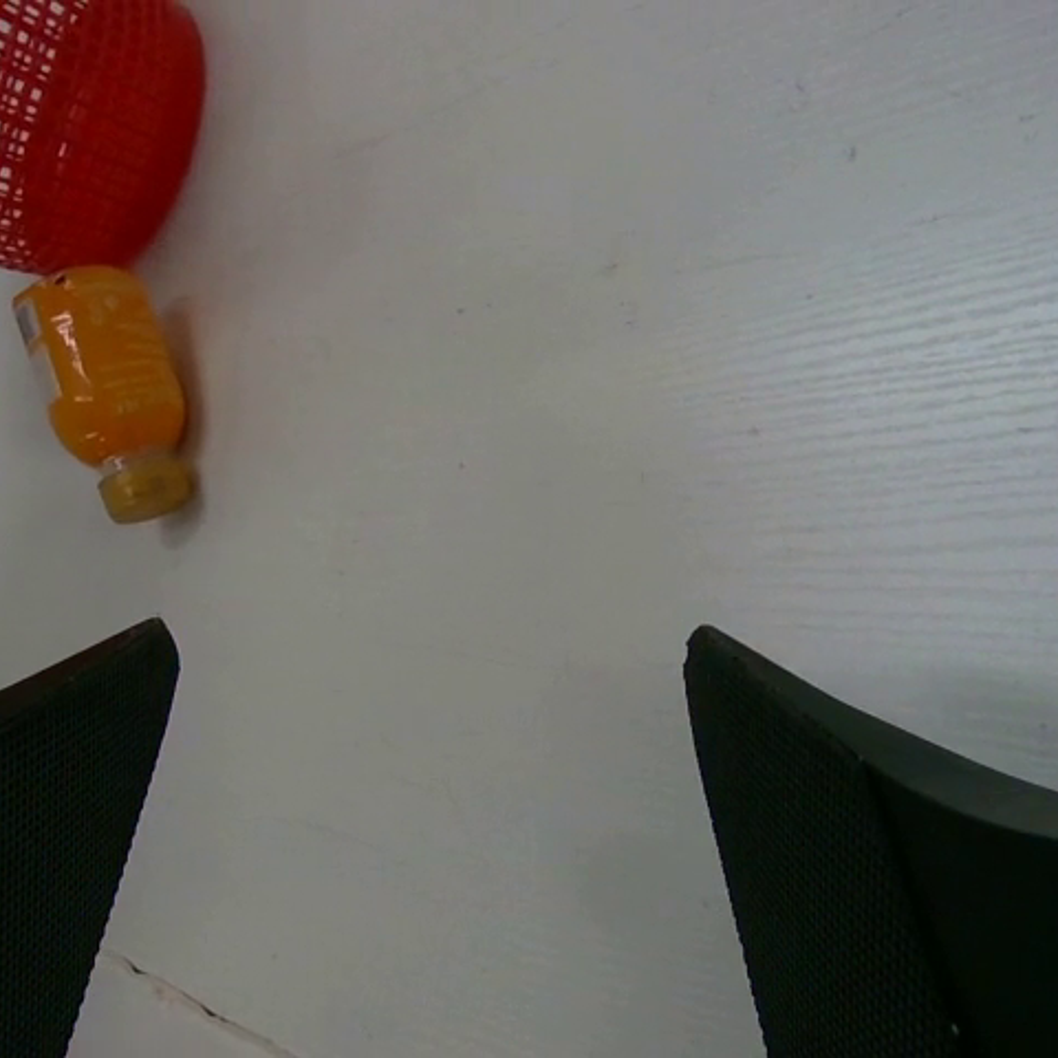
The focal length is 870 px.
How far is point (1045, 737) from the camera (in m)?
0.192
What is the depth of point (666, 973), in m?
0.244
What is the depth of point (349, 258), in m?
0.367
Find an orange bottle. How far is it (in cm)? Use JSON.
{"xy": [91, 325], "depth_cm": 39.7}
